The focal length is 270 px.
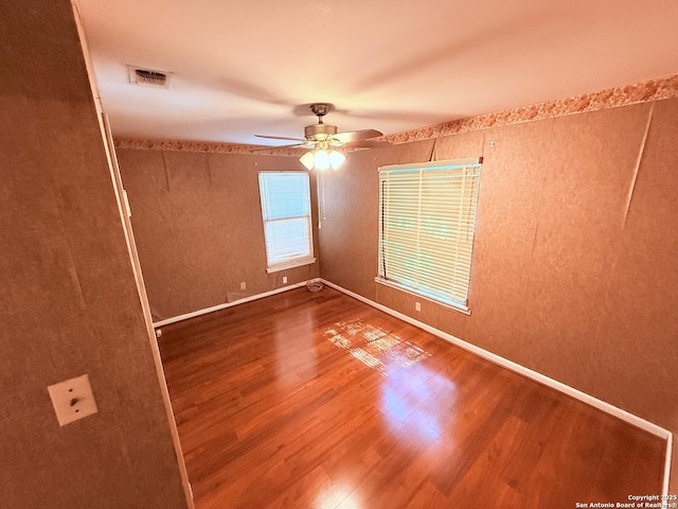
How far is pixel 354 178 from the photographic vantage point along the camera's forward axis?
3854 millimetres

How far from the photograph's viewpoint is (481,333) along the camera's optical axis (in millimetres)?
2771

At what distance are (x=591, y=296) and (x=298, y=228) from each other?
3.80 meters

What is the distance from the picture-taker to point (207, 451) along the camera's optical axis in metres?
1.86

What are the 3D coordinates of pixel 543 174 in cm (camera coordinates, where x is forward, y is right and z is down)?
(215, 166, -65)

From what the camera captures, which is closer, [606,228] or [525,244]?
[606,228]

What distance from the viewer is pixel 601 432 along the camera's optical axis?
193 centimetres

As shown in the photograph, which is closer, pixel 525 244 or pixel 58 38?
pixel 58 38

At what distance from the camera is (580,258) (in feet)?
6.78

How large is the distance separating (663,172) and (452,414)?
2.17 metres

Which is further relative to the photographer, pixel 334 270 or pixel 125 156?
pixel 334 270

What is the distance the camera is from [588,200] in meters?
1.97

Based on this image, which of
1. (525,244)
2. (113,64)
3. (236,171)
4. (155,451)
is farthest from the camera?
(236,171)

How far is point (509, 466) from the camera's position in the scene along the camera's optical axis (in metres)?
1.72

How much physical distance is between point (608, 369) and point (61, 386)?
3.15 m

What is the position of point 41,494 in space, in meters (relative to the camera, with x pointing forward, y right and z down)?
(0.73, -0.81, 0.66)

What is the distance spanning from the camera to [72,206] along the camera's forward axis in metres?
0.64

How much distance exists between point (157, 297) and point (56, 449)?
10.7ft

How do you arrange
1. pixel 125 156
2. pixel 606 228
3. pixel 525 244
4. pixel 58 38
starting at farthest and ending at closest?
pixel 125 156
pixel 525 244
pixel 606 228
pixel 58 38

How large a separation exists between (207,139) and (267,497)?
353 centimetres

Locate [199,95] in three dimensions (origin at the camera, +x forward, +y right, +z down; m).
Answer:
(1.74, -0.91, -1.04)

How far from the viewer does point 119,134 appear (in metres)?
2.79

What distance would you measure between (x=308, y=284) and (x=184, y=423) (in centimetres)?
298
